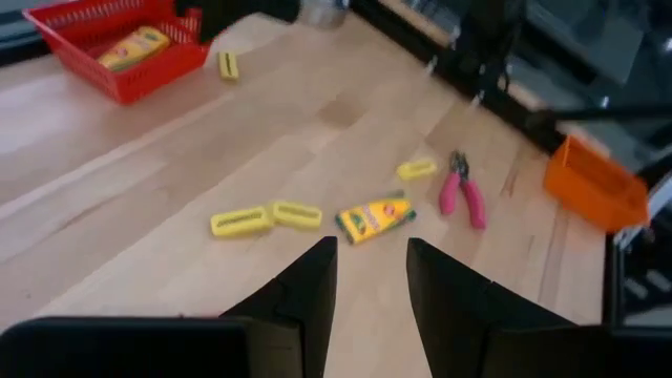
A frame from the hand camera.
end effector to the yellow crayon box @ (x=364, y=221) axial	25.8 centimeters
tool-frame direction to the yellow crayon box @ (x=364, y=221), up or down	down
